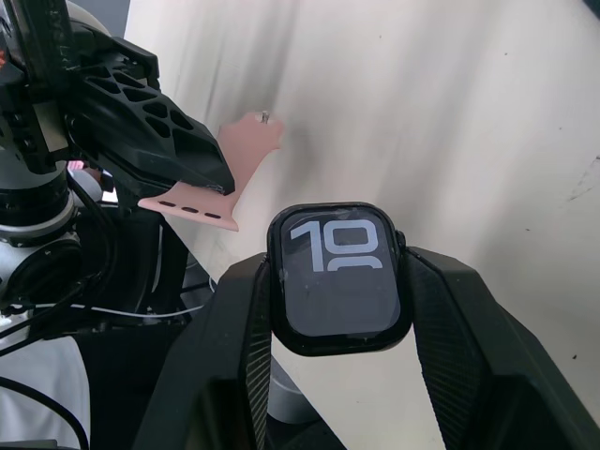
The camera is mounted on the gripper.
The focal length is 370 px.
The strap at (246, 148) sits 6.1 inches from the camera.
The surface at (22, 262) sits 11.2 inches from the camera.
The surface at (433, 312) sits 3.1 inches from the camera.
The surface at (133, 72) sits 6.1 inches from the camera.
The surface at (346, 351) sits 3.5 inches from the camera.
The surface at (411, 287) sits 3.6 inches from the camera.
